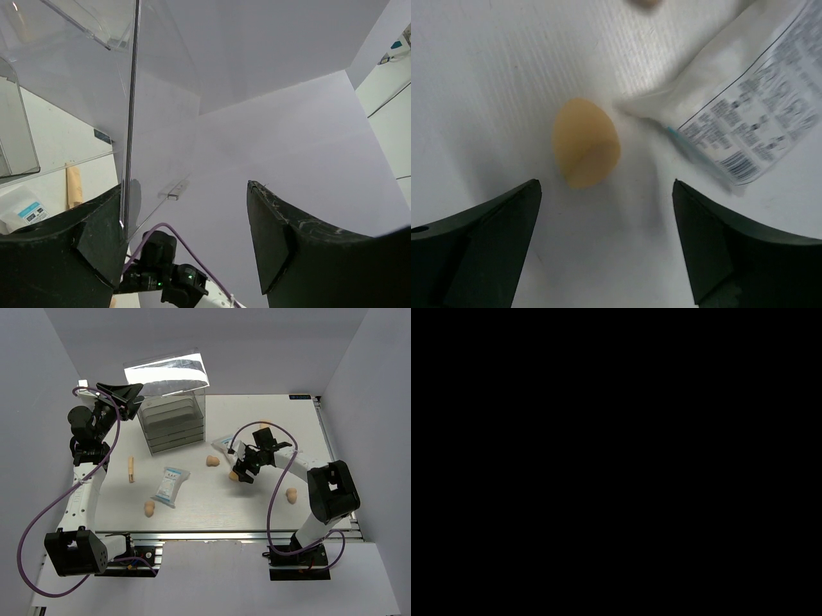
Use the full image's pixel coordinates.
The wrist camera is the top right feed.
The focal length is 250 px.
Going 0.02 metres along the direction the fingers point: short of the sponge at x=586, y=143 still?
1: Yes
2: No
1
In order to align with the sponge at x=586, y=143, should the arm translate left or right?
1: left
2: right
1
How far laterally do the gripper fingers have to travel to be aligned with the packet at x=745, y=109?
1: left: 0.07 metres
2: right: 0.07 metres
2
